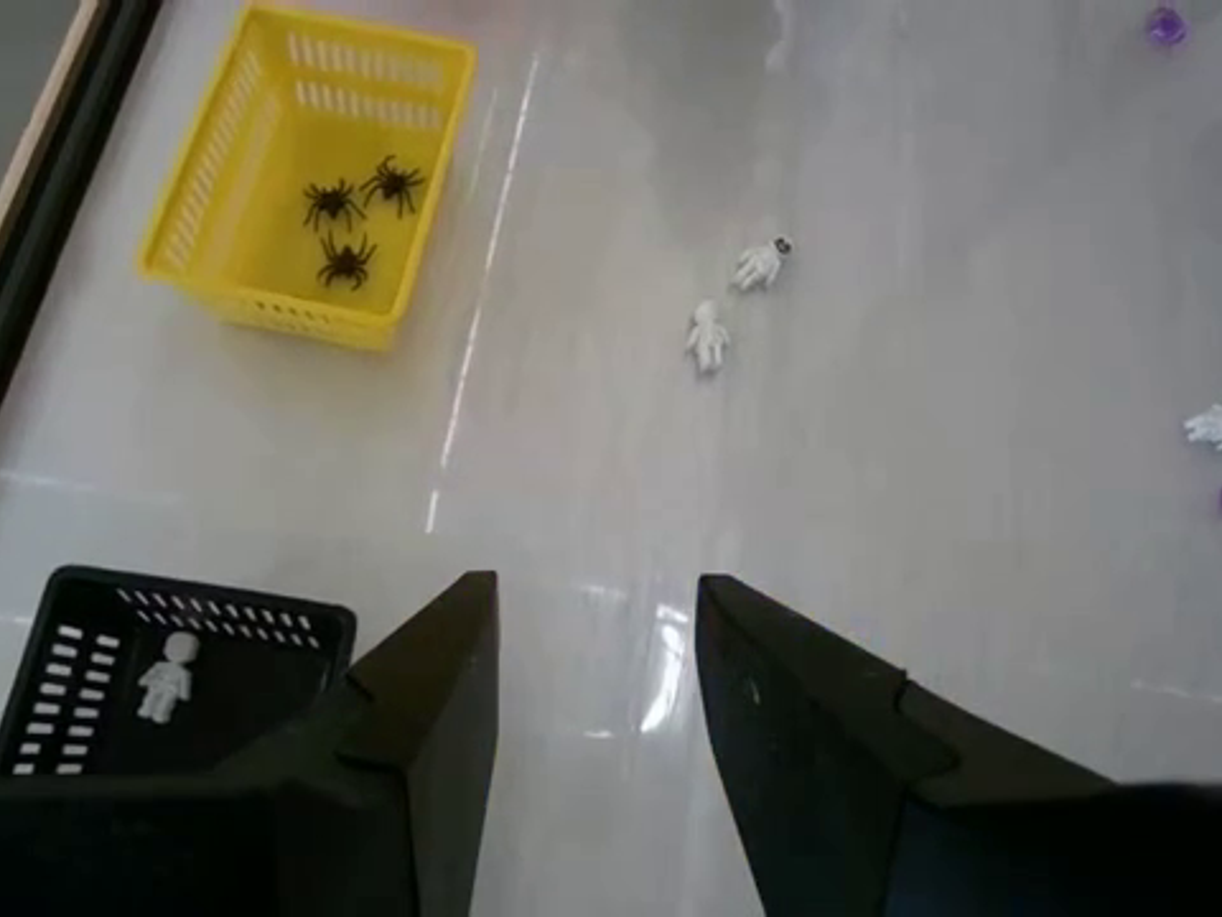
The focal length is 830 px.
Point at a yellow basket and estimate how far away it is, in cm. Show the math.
Location: (342, 90)
Opposite edges: (189, 135), (433, 208)
Size in pixels = √((433 − 189)² + (208 − 135)²) = 255 px
True size ≈ 11.5 cm
Depth = focal length × true size ÷ size in pixels = 830 × 11.5 ÷ 255 = 37.4 cm
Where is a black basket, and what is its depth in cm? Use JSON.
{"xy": [273, 653], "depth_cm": 33.5}
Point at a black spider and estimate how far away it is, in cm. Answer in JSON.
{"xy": [393, 179], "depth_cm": 41.4}
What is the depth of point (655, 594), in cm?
35.9
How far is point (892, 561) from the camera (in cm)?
37.0
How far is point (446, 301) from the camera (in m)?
0.399
